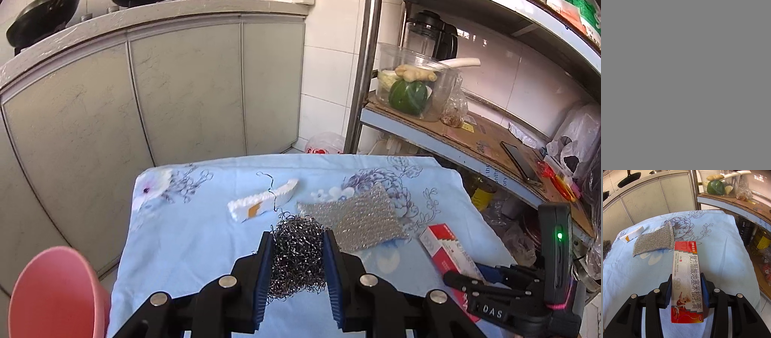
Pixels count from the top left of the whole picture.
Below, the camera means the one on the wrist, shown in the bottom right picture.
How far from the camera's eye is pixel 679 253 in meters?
0.13

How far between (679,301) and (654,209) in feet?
2.73

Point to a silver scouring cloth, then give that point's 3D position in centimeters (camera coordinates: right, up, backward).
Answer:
(654, 241), at (-8.5, 3.2, -19.7)

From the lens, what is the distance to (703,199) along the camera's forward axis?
344mm

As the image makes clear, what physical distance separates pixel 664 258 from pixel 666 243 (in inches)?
1.58

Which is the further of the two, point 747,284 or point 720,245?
point 720,245

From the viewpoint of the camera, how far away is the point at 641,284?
138 millimetres

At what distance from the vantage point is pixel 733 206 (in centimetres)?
24.8

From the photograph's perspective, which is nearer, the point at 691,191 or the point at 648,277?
the point at 648,277

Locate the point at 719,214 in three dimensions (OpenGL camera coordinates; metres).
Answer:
(0.098, 0.120, -0.207)

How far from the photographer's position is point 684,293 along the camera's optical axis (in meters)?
0.09

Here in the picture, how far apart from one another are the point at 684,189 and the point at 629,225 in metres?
0.72

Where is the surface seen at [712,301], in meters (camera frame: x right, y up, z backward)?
(0.024, -0.046, -0.065)

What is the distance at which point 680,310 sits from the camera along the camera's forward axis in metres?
0.08

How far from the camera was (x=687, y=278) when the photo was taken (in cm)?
10.6

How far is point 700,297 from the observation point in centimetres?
8.9

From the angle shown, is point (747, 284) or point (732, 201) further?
point (732, 201)

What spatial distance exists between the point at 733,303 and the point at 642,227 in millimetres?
317
